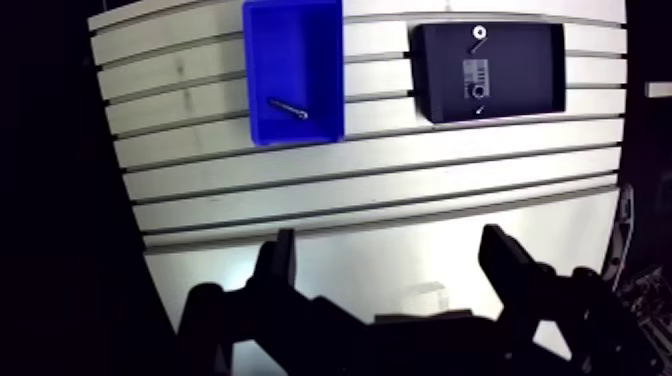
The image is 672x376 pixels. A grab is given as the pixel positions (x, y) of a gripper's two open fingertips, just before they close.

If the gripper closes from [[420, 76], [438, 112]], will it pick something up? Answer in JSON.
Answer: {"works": false, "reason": "too_narrow"}

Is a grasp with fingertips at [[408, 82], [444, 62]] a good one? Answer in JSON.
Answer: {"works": true}

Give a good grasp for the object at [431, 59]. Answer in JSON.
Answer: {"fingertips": [[412, 96], [444, 77]]}

